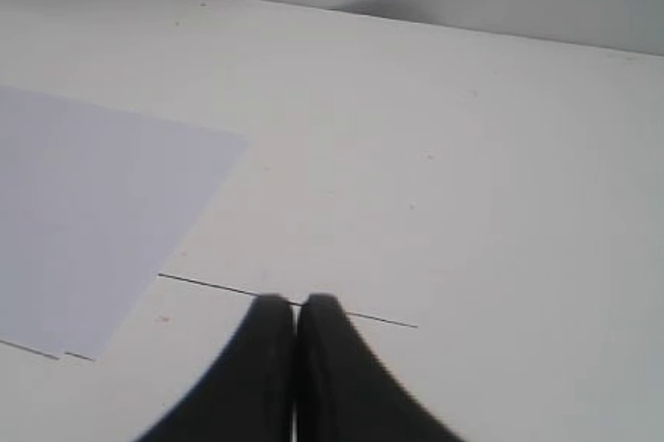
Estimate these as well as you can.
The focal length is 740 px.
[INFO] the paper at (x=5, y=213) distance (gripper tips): 13.7 in
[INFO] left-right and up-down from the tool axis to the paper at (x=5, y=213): 6.2 in left, 3.7 in down
